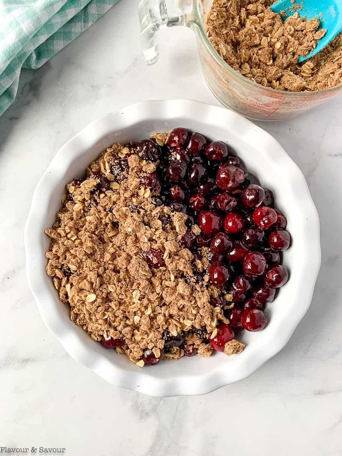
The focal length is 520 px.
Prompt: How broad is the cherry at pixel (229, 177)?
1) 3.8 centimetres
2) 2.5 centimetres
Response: 2

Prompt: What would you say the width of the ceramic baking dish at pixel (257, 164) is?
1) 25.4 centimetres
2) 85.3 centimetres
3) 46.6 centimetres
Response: 1

